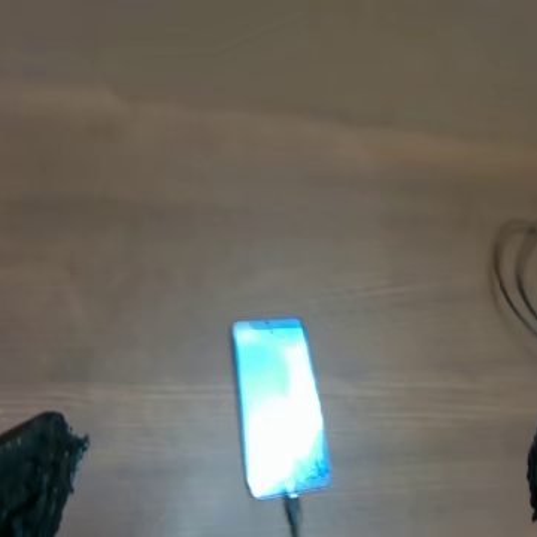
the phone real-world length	16.7 cm.
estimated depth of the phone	46.0 cm.
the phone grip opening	7.4 cm.
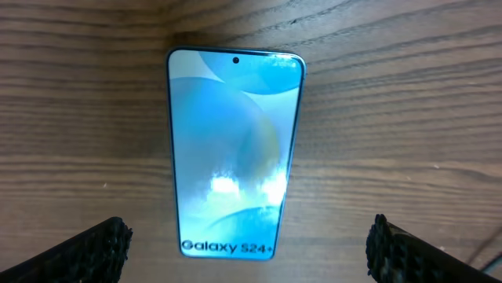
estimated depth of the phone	14.1 cm.
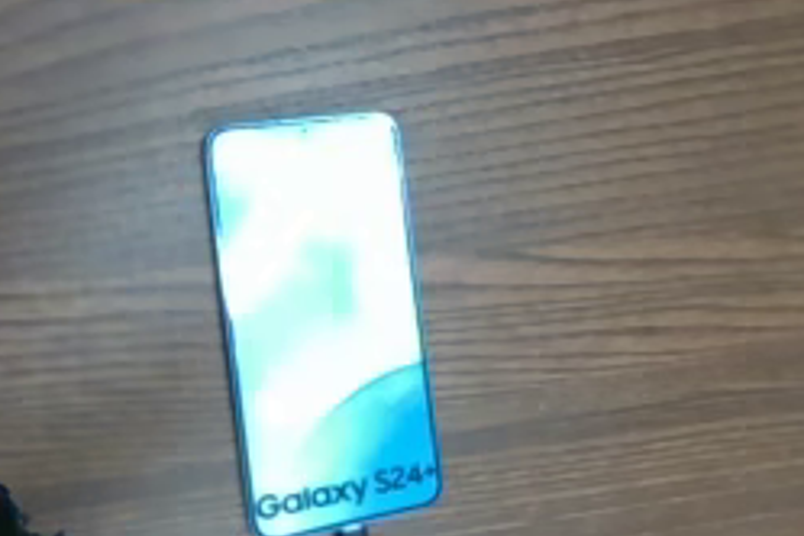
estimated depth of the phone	40.8 cm.
